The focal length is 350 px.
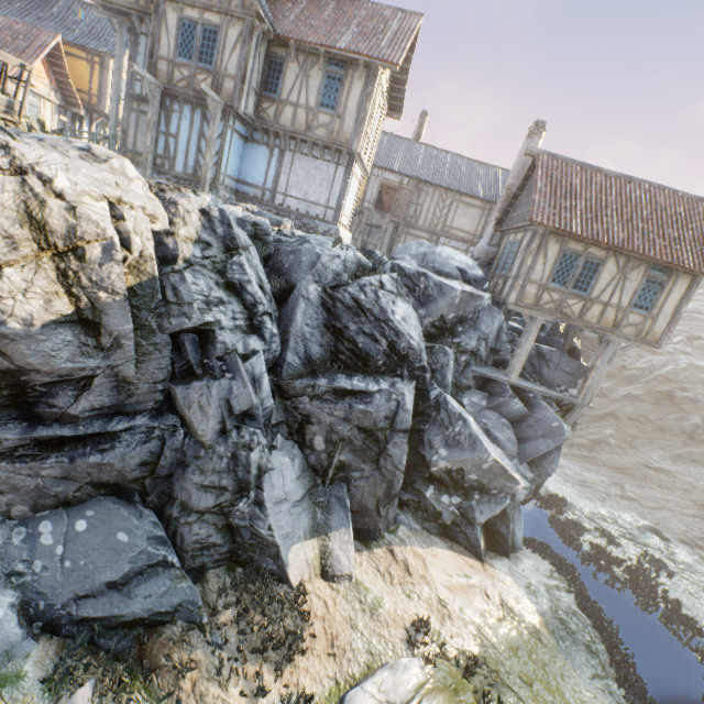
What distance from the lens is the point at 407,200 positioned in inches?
946

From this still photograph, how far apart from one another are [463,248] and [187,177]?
17.9m

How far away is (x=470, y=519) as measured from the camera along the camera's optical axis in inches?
494

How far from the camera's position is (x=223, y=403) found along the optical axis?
7.46 metres

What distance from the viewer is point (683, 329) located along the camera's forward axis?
44.3 metres

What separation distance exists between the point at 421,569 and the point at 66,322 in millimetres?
10657

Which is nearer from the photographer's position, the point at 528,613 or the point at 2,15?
the point at 528,613

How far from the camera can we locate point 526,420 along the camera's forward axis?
15.1 m

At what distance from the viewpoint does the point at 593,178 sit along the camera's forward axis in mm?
14086

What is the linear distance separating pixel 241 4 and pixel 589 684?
80.2 ft

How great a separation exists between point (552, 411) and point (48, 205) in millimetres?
16785

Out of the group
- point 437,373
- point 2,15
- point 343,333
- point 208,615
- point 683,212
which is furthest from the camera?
point 2,15

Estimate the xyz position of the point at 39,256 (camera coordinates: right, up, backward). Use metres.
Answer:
(-4.87, 1.48, -5.48)

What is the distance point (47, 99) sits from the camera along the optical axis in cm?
2034

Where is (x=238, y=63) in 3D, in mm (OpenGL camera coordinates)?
(-4268, 10824, -13195)

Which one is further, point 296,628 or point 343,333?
point 343,333

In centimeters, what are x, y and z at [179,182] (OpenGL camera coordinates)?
(-722, 713, -1477)

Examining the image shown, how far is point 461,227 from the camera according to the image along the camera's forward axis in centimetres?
2455

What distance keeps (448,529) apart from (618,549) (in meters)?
11.2

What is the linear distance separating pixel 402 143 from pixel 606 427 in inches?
1072

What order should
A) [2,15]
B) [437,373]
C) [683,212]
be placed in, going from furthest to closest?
[2,15], [683,212], [437,373]

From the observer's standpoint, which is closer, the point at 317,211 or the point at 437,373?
the point at 437,373

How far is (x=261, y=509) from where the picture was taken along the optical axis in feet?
26.1
